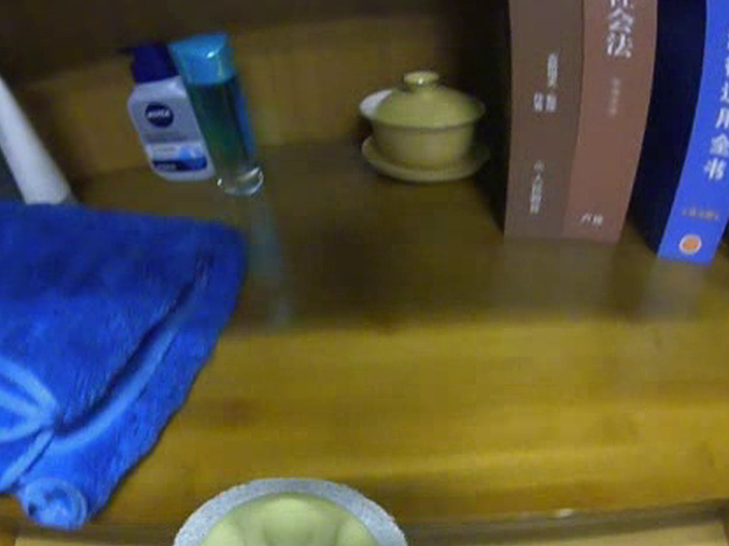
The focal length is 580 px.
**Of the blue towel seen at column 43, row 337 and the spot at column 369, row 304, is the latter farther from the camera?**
Yes

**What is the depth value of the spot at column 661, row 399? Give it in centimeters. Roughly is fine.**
About 24 cm from the camera.

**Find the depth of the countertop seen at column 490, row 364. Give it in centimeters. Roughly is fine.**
Depth: 27 cm.

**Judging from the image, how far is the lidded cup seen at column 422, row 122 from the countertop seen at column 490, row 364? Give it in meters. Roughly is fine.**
They're about 0.19 m apart.

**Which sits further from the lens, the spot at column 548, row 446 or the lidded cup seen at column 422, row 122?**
It would be the lidded cup seen at column 422, row 122.

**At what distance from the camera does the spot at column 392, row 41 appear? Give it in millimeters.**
It's about 416 mm away.

